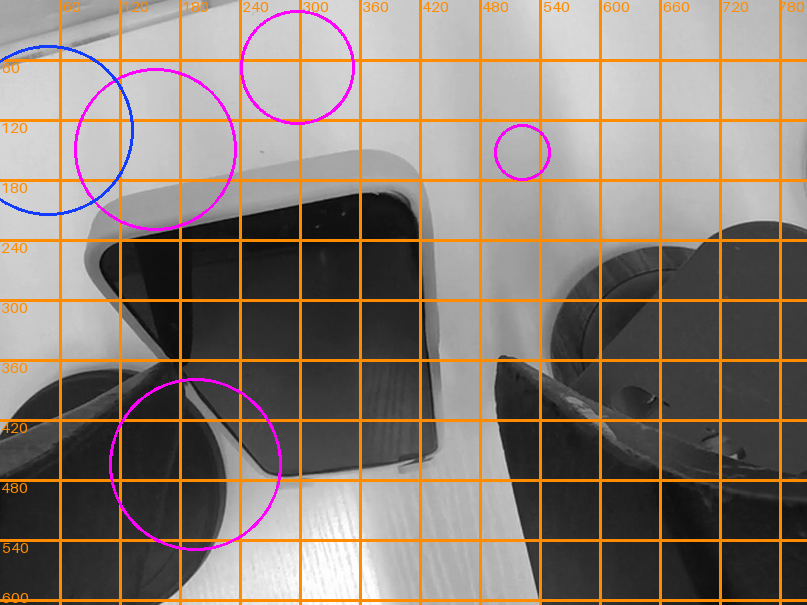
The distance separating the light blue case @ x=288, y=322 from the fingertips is 2.1 cm.
